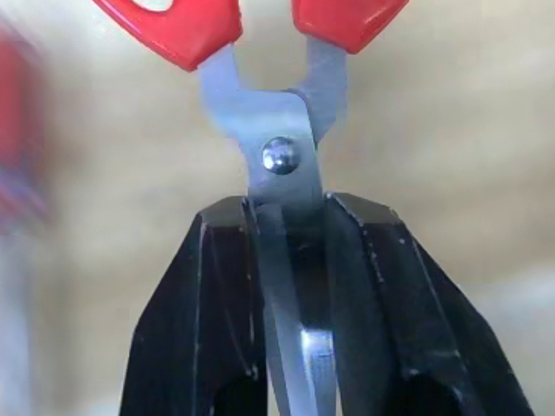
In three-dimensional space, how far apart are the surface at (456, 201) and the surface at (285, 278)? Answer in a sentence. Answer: Measured point to point, the surface at (456, 201) and the surface at (285, 278) are 126 mm apart.
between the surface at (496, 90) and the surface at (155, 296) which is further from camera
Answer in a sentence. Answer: Given the surface at (496, 90) and the surface at (155, 296), the farther one from the lens is the surface at (496, 90).
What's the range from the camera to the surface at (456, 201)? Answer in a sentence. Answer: In this image, the depth of the surface at (456, 201) is roughly 212 mm.
